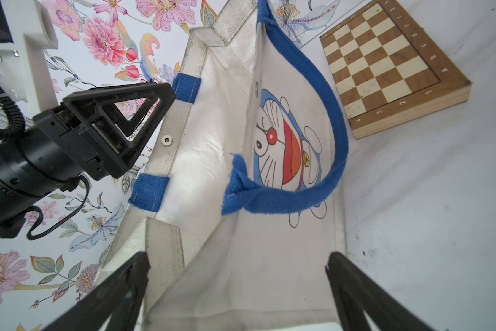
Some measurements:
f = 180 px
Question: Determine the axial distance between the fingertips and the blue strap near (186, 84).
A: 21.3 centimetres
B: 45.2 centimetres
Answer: A

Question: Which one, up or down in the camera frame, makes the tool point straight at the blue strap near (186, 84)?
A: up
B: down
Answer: A

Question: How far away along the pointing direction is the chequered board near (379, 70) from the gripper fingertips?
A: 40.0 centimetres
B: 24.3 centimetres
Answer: B

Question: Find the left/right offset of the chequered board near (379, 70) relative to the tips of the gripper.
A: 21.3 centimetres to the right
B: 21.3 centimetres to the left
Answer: A

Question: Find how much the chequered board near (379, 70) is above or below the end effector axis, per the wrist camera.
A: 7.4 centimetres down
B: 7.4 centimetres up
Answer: B

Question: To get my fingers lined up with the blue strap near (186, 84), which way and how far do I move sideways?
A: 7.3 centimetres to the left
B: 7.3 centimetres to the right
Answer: A

